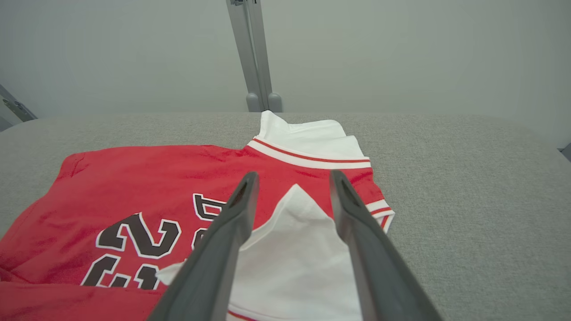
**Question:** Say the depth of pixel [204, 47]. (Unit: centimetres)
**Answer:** Maybe 57.7 cm.

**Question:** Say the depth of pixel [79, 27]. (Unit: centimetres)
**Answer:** Maybe 57.3 cm.

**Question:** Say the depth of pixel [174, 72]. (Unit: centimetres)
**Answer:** Maybe 64.3 cm.

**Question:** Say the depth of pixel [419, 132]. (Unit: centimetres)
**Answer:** Maybe 32.6 cm.

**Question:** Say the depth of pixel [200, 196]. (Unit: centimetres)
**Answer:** Maybe 25.5 cm.

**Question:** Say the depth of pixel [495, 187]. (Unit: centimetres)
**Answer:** Maybe 25.0 cm.

